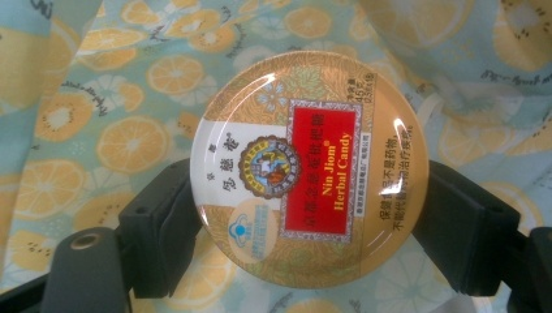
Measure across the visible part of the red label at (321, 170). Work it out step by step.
Real size ~ 3.3 cm
Opposite edges: (316, 233), (326, 109)
Apparent size = sqrt((326 - 316)**2 + (233 - 109)**2) = 124 px
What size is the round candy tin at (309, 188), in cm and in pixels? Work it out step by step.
Real size ~ 6.4 cm
Opposite edges: (309, 52), (309, 287)
Apparent size = 287 - 52 = 235 px
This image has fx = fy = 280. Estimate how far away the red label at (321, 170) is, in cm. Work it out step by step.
Distance = focal length * real size / apparent size = 280 * 3.3 / 124 = 7.5 cm
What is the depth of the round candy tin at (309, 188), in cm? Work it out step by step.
Distance = focal length * real size / apparent size = 280 * 6.4 / 235 = 7.6 cm
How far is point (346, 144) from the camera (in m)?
0.07
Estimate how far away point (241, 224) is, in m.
0.08
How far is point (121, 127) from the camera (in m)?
0.22
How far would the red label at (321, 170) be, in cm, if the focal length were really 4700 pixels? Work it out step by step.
Distance = focal length * real size / apparent size = 4700 * 3.3 / 124 = 125.1 cm
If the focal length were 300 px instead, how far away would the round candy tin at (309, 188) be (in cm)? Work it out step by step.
Distance = focal length * real size / apparent size = 300 * 6.4 / 235 = 8.2 cm
